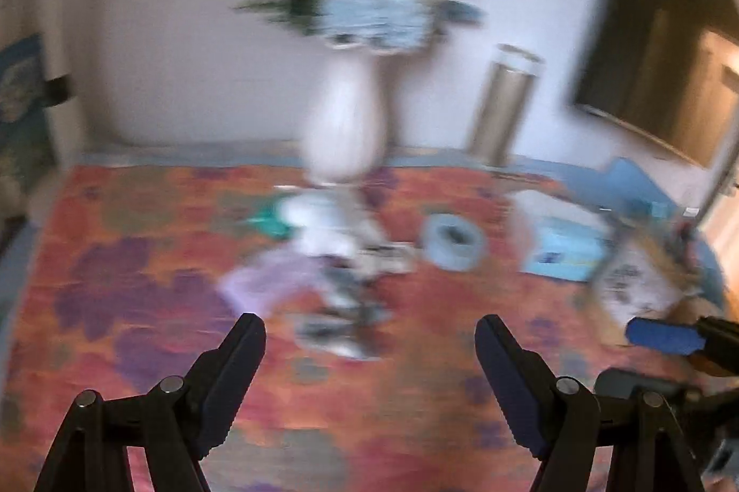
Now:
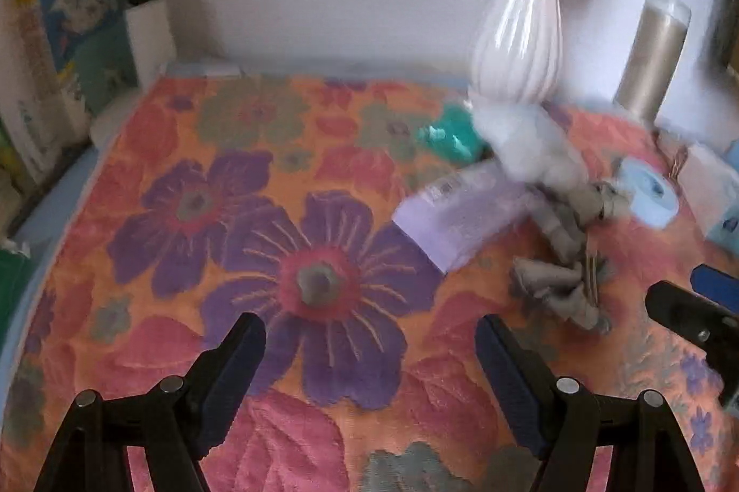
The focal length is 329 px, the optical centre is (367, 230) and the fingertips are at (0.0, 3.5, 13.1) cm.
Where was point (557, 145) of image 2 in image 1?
[348, 221]
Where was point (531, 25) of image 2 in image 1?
[351, 115]
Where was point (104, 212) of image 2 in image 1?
[46, 282]
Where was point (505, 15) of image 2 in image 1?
[329, 109]
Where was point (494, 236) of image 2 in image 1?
[289, 296]
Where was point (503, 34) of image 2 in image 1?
[329, 125]
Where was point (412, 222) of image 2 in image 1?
[234, 289]
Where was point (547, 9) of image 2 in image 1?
[364, 99]
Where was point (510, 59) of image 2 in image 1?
[335, 146]
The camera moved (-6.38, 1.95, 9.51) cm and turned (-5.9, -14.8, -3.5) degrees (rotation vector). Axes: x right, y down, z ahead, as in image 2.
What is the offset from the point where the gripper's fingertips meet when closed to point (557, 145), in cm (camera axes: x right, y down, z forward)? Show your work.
Match in image 1: (348, 221)
Lens distortion: too large to triangulate
Depth ≈ 18.4 cm
Right of the camera ≈ 12.4 cm
Down from the camera ≈ -5.6 cm
From the fingertips = (right, down, depth) - fingertips = (12.4, -5.6, 18.4) - (0.0, 3.5, 13.1) = (12.4, -9.1, 5.3) cm
Between the fingers? no
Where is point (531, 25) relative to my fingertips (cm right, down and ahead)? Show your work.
Match in image 1: (351, 115)
Lens distortion: too large to triangulate
Depth ≈ 19.9 cm
Right of the camera ≈ 12.9 cm
Down from the camera ≈ -16.2 cm
From the fingertips = (right, down, depth) - fingertips = (12.9, -16.2, 19.9) - (0.0, 3.5, 13.1) = (12.9, -19.7, 6.8) cm
Between the fingers? no
